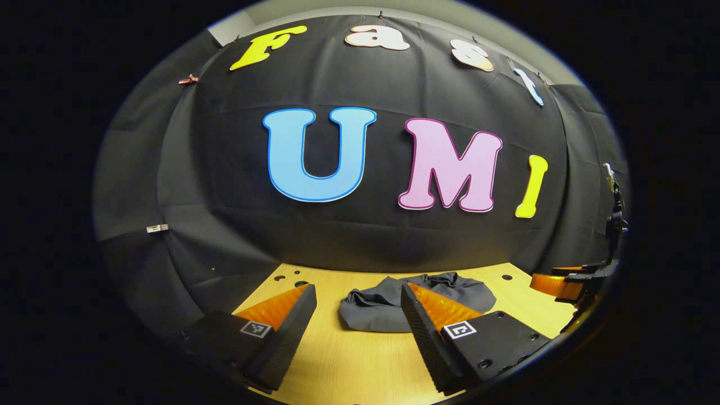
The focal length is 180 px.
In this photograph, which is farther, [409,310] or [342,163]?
[342,163]

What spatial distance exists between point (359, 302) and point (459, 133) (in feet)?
2.169

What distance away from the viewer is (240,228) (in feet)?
1.931

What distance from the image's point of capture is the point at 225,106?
1.405 ft

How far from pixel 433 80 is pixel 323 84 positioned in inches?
14.03

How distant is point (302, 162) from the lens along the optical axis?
49.4cm

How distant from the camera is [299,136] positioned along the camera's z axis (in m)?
0.472

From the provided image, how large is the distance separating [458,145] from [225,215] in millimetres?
873

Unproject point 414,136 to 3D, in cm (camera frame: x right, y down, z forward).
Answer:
(15.6, -23.1, 46.4)

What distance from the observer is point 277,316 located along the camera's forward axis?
0.274 feet

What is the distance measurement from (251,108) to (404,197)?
0.614 meters

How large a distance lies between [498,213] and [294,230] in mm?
747

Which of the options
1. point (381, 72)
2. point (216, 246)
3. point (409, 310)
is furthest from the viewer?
point (216, 246)

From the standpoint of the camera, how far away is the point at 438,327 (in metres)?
0.071

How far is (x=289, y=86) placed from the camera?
426 mm

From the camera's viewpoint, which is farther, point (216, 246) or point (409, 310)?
point (216, 246)

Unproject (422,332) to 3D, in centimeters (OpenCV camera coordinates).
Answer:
(3.7, 8.4, 7.7)

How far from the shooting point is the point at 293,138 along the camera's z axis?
47.3 centimetres

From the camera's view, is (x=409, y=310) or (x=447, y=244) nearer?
(x=409, y=310)

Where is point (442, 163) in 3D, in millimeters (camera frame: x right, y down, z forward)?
(242, -144, 478)

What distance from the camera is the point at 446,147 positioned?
463 mm

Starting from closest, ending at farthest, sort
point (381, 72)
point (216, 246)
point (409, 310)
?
1. point (409, 310)
2. point (381, 72)
3. point (216, 246)

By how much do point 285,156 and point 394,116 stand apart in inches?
13.64
